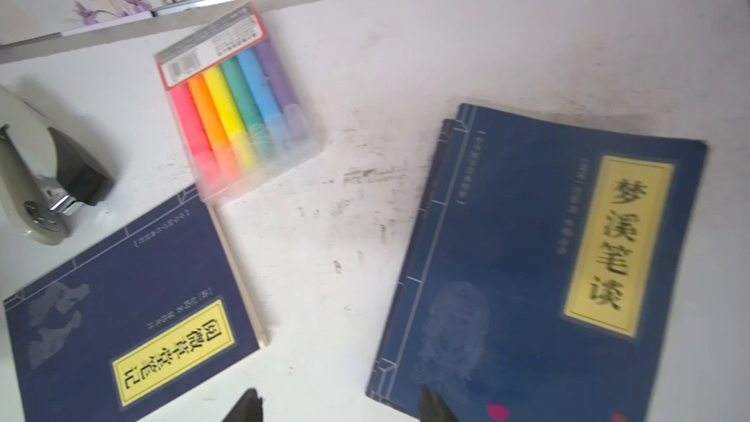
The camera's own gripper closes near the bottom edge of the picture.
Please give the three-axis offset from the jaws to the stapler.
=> left by 9.4 inches, up by 1.4 inches, forward by 6.7 inches
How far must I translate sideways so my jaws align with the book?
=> right by 4.8 inches
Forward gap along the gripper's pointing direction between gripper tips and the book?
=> approximately 3.1 inches
